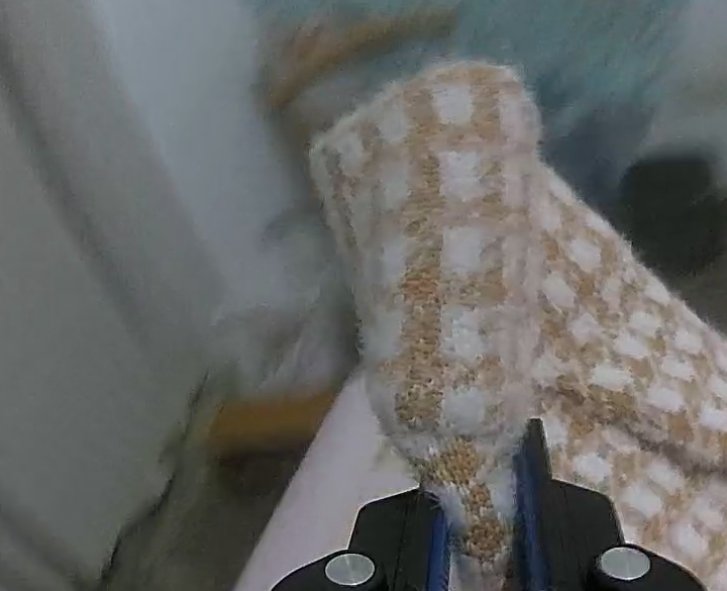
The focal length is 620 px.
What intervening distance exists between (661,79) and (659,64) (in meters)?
0.035

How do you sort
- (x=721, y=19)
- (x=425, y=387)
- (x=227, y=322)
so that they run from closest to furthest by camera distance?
1. (x=425, y=387)
2. (x=721, y=19)
3. (x=227, y=322)

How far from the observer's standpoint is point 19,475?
1.192 m

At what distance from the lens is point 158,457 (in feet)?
4.653

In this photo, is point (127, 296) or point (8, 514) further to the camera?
point (127, 296)

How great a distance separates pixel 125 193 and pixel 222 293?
39.5 cm

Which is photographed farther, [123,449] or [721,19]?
[123,449]

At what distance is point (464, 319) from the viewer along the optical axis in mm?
101

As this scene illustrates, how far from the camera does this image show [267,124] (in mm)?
1561

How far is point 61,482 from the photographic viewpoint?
1282mm

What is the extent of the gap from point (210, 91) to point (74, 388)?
0.775 meters

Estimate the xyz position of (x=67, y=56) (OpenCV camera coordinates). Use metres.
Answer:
(-0.685, -0.519, 1.213)

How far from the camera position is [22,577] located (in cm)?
112.9

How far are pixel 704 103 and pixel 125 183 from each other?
4.371 feet

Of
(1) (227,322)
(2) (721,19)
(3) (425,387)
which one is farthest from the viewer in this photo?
(1) (227,322)

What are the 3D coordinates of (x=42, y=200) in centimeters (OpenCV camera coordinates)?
(-78.3, -22.1, 135.2)

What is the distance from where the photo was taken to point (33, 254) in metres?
1.325

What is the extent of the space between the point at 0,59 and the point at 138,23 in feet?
1.173

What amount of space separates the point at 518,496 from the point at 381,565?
27 mm

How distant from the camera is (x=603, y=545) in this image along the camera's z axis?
0.077 m

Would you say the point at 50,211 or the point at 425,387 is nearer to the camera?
the point at 425,387

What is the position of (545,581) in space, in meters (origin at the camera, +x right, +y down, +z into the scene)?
(0.022, 0.037, 0.071)

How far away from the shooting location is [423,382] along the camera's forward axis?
0.100 meters
